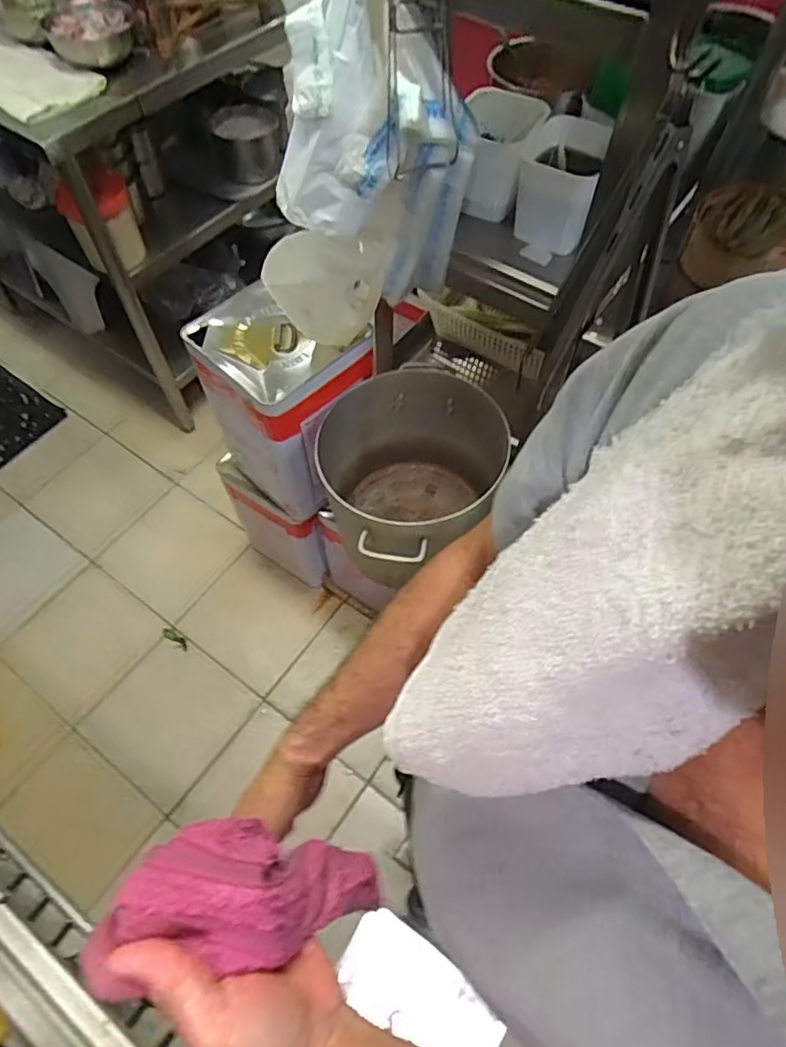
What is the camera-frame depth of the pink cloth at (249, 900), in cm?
35.4
